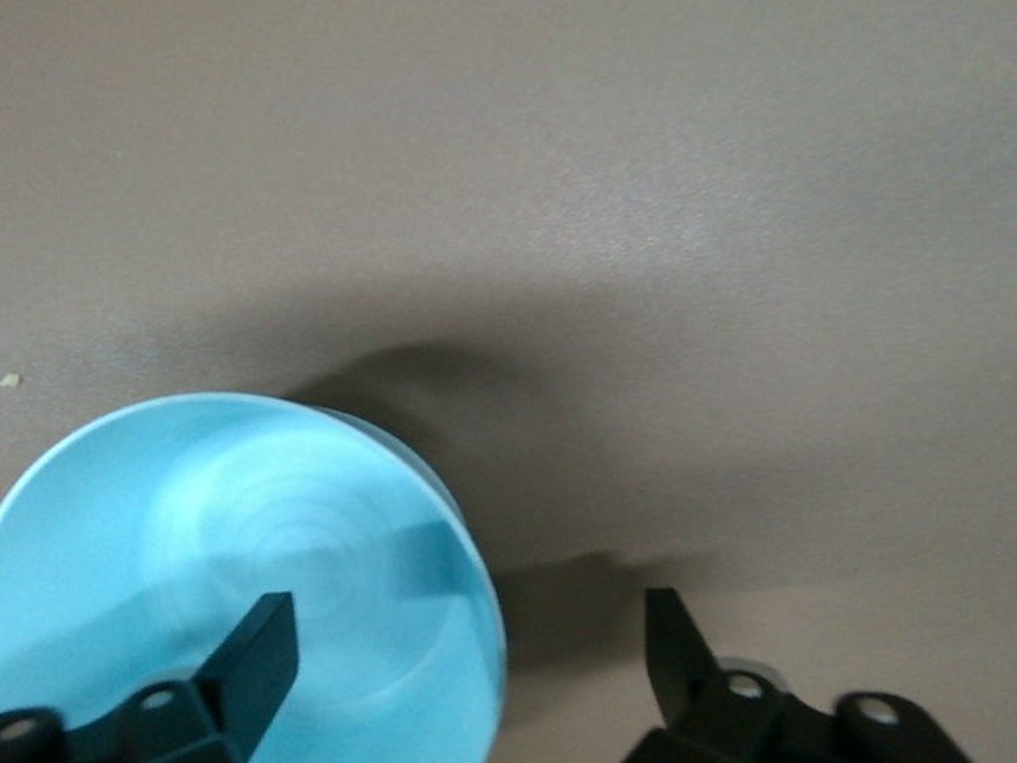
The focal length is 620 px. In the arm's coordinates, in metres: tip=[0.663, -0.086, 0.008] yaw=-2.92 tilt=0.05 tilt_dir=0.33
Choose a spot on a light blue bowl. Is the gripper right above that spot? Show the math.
Light blue bowl: at (181, 507)
Going straight down, the gripper lands at: (472, 607)
Gap right in the picture: about -0.084 m
Gap up in the picture: about 0.023 m
Picture right, in the arm's axes = (cos(yaw), sin(yaw)) = (cos(-2.92), sin(-2.92)) = (-0.976, -0.220)
Picture up, in the arm's axes = (-sin(yaw), cos(yaw)) = (0.220, -0.976)
Move = gap right * picture right + gap up * picture up = -0.084 * (-0.976, -0.220) + 0.023 * (0.220, -0.976) = (0.087, -0.004) m
New position = tip + move = (0.663, -0.086) + (0.087, -0.004) = (0.750, -0.090) m
Distance to move = sqrt(0.087^2 + (-0.004)^2) = 0.087 m
Lined up (within 0.02 m)? 0.087 >= 0.02, so no
